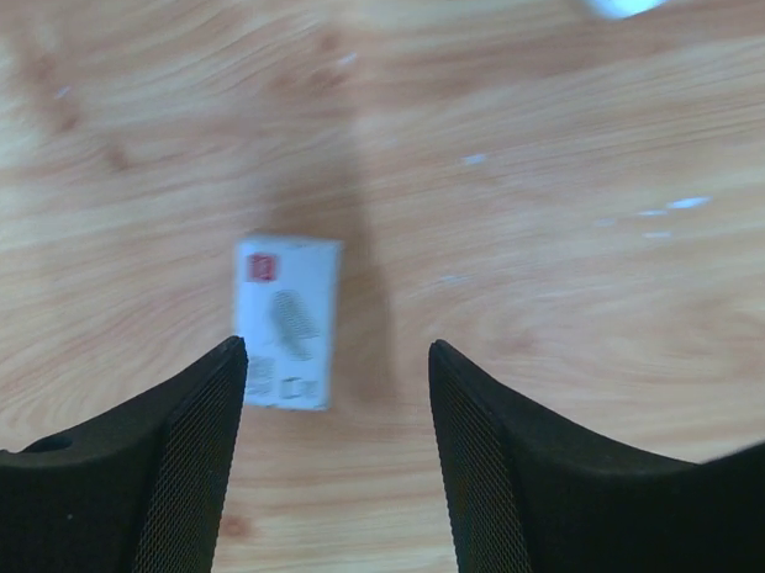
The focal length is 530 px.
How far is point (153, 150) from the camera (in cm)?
17.5
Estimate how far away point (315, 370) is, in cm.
17.3
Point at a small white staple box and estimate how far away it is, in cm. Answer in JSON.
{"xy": [286, 264], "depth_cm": 16.4}
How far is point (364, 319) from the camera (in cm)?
18.5
